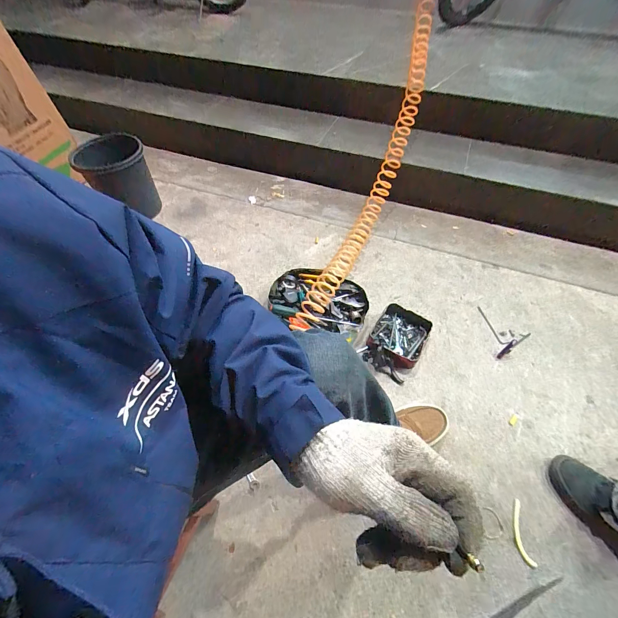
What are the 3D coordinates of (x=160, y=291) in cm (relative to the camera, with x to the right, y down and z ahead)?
(-13.1, -1.6, 27.6)

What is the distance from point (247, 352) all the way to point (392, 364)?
2.152 feet

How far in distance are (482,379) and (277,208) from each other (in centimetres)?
97.9

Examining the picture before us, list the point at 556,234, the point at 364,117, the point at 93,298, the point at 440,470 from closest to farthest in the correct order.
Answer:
the point at 93,298, the point at 440,470, the point at 556,234, the point at 364,117

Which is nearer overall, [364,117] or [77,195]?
[77,195]

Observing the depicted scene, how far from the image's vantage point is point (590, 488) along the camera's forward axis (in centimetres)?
69.3

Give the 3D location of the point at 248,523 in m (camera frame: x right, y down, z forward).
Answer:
(-0.137, 0.492, 0.711)

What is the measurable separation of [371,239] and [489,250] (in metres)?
0.414

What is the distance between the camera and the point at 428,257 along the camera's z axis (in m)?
1.104

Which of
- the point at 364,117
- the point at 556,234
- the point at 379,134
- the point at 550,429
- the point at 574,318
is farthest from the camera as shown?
the point at 364,117

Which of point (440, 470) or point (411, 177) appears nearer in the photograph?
point (440, 470)

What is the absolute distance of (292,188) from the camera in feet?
4.488

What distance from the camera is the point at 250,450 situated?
1.298 ft

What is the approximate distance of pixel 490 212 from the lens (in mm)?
1163

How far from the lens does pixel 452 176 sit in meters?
1.162

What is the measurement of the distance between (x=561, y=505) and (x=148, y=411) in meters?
0.921

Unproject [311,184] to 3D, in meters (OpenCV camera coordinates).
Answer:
(0.012, -0.561, 1.400)

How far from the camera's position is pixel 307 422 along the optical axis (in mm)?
251

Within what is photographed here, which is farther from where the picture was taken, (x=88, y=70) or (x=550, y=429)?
(x=88, y=70)

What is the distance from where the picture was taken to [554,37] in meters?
1.080

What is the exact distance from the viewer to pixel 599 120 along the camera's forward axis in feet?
3.432

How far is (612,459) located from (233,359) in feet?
3.155

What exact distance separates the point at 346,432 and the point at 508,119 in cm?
137.0
